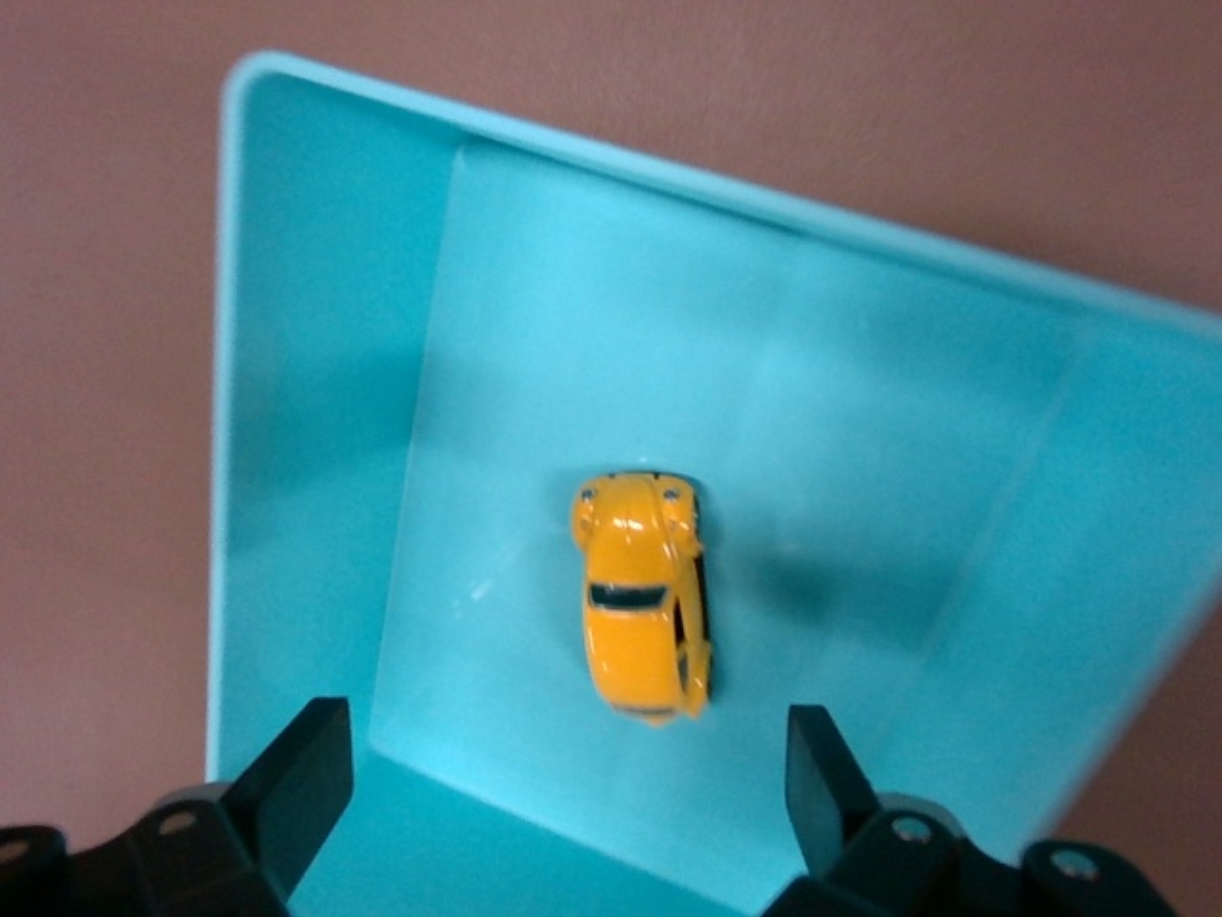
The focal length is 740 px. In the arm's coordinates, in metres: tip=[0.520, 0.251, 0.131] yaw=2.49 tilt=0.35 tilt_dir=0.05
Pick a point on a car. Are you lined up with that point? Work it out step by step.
Car: at (634, 516)
Spot straight below the gripper: (672, 544)
Error right in the picture: about -0.014 m
Error up in the picture: about 0.008 m
Picture right, in the arm's axes = (cos(yaw), sin(yaw)) = (cos(2.49), sin(2.49)) = (-0.795, 0.606)
Picture up, in the arm's axes = (-sin(yaw), cos(yaw)) = (-0.606, -0.795)
Move = error right * picture right + error up * picture up = -0.014 * (-0.795, 0.606) + 0.008 * (-0.606, -0.795) = (0.006, -0.015) m
New position = tip + move = (0.520, 0.251) + (0.006, -0.015) = (0.526, 0.236) m
Length of the move = sqrt(0.006^2 + (-0.015)^2) = 0.016 m
Lined up (within 0.02 m)? 0.016 < 0.02, so yes
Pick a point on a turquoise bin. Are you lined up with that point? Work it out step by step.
Turquoise bin: at (948, 447)
Spot straight below the gripper: (672, 544)
Error right in the picture: about 0.092 m
Error up in the picture: about 0.038 m
Picture right, in the arm's axes = (cos(yaw), sin(yaw)) = (cos(2.49), sin(2.49)) = (-0.795, 0.606)
Picture up, in the arm's axes = (-sin(yaw), cos(yaw)) = (-0.606, -0.795)
Move = error right * picture right + error up * picture up = 0.092 * (-0.795, 0.606) + 0.038 * (-0.606, -0.795) = (-0.096, 0.026) m
New position = tip + move = (0.520, 0.251) + (-0.096, 0.026) = (0.424, 0.277) m
Length of the move = sqrt((-0.096)^2 + 0.026^2) = 0.099 m
Lined up (within 0.02 m)? 0.099 >= 0.02, so no
